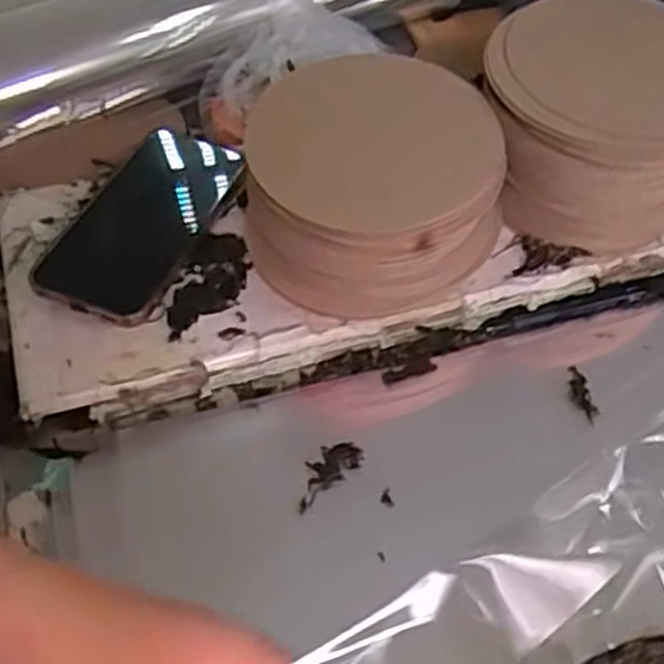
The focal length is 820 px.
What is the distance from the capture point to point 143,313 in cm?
48.2

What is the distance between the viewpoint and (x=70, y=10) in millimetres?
701

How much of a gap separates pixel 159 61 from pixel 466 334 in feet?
1.238

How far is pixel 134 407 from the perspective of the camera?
48.0cm

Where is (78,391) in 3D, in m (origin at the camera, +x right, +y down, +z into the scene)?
(-0.143, 0.033, 0.467)

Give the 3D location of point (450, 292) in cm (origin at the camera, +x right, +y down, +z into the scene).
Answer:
(7.1, -2.4, 49.6)

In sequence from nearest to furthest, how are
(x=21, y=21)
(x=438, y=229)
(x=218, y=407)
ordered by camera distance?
(x=438, y=229), (x=218, y=407), (x=21, y=21)

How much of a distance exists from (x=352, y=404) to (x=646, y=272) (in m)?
0.209

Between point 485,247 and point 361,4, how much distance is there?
0.378 meters

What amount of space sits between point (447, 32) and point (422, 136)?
337 mm

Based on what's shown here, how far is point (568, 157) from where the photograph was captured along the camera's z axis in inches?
18.65

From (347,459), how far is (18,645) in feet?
0.768

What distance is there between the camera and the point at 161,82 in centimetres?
71.0

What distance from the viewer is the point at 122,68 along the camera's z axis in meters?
0.691

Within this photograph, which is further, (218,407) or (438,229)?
(218,407)

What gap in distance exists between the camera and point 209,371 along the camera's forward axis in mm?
479

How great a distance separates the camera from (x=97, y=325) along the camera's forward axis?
0.492m

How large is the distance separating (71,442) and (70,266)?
4.05 inches

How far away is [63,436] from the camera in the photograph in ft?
1.584

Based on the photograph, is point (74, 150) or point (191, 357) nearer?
point (191, 357)

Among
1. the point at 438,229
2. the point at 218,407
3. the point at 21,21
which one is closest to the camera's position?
the point at 438,229

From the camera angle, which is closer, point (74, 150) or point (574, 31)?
point (574, 31)

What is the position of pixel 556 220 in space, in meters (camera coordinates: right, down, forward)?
(0.139, -0.069, 0.512)
